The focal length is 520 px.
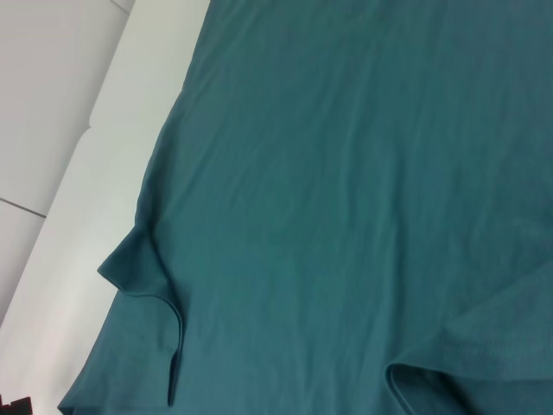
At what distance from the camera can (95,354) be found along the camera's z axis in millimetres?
528

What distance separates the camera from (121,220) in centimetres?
65.2

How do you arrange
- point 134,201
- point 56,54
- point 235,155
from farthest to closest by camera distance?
point 56,54
point 134,201
point 235,155

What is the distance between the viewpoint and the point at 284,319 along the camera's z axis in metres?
0.402

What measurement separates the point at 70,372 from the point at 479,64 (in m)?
0.520

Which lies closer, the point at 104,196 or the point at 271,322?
the point at 271,322

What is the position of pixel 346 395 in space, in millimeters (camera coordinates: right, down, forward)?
(42, 120, 341)

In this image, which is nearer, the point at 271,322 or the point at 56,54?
the point at 271,322

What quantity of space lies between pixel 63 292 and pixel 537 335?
587 millimetres

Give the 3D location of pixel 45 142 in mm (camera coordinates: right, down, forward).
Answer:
(-382, -109, 853)

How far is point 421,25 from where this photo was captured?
427 mm

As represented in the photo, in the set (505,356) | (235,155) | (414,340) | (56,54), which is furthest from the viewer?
(56,54)

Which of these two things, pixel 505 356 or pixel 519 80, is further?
pixel 519 80

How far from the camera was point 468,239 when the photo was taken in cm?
32.3

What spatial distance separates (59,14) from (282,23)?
479mm

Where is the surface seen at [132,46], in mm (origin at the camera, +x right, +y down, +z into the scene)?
(-243, -266, 859)

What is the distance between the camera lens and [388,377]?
297 mm

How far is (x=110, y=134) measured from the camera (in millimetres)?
782

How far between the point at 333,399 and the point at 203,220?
0.794 ft

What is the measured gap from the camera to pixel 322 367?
36.2 cm

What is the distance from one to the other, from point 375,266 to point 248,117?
0.249m

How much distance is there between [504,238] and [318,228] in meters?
0.147

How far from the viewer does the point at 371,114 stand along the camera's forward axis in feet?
1.393
